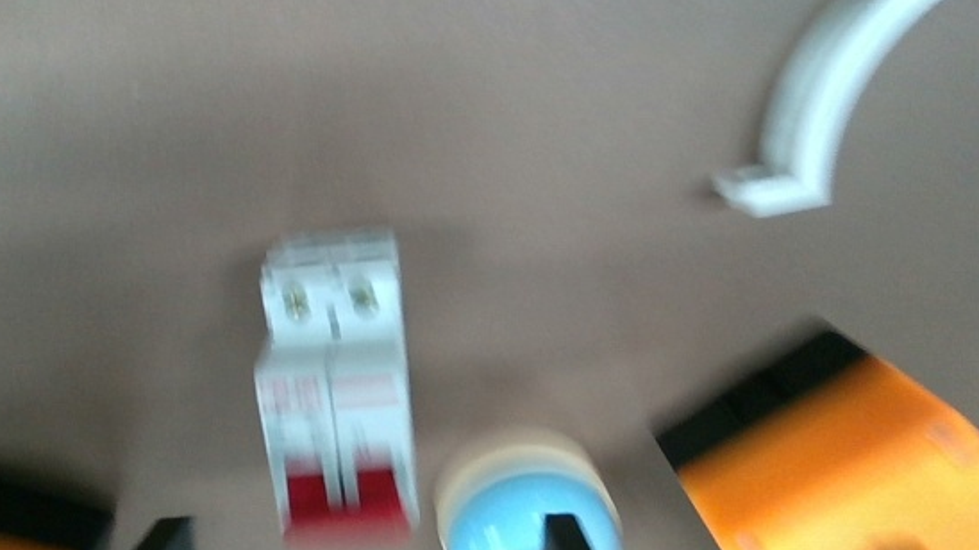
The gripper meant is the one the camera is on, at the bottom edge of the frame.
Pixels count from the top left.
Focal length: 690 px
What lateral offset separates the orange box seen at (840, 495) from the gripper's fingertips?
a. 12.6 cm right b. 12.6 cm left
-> a
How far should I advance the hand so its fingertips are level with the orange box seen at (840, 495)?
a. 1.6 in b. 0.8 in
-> b
